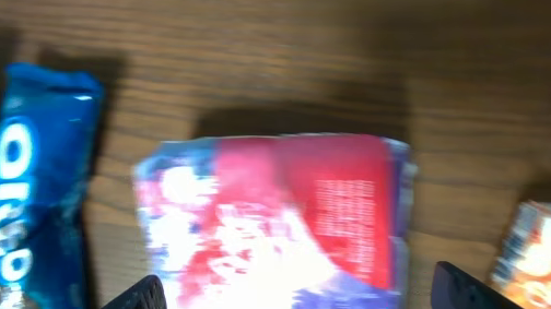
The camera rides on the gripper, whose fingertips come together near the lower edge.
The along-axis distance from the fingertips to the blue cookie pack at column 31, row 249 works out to 8.2 centimetres.
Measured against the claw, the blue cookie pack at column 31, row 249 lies left.
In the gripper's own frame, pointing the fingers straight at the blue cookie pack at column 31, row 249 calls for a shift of 13.9 centimetres left and 4.7 centimetres down.
